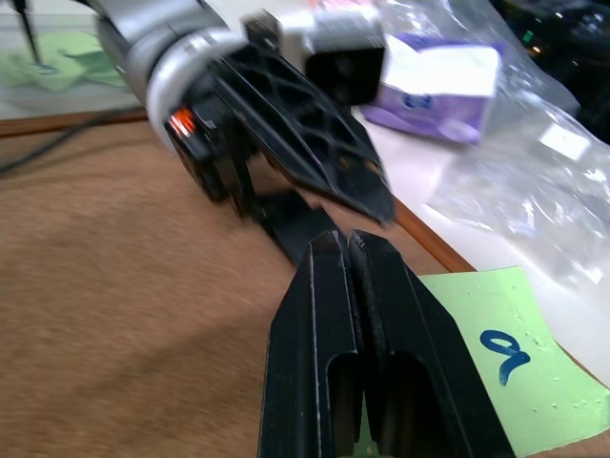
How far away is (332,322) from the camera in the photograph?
63 mm

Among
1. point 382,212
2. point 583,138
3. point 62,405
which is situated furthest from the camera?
point 583,138

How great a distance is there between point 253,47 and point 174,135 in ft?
0.153

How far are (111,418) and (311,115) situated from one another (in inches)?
5.32

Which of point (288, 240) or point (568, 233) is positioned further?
point (568, 233)

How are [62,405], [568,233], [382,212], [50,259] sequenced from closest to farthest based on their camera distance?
[382,212] → [62,405] → [50,259] → [568,233]

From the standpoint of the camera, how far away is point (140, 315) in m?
0.173

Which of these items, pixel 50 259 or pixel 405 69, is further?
pixel 405 69

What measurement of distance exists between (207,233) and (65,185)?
9.0 centimetres

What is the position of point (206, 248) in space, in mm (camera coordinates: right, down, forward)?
(-54, 12, 213)

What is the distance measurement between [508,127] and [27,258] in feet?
1.449

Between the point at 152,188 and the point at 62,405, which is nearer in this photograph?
the point at 62,405

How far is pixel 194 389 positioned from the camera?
0.155 m

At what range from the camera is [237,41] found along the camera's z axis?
149mm

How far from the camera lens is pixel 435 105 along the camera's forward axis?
1.107 feet

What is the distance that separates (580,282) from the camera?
27.5cm

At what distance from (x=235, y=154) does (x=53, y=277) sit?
0.110 m

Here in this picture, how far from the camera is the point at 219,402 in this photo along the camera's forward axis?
0.503 feet

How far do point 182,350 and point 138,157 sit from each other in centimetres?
14.9

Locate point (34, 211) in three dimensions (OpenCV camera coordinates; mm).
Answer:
(-146, -9, 202)

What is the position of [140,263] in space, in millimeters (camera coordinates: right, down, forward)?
(-84, 19, 194)

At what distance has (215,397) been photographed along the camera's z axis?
154mm

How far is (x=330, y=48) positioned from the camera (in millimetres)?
154
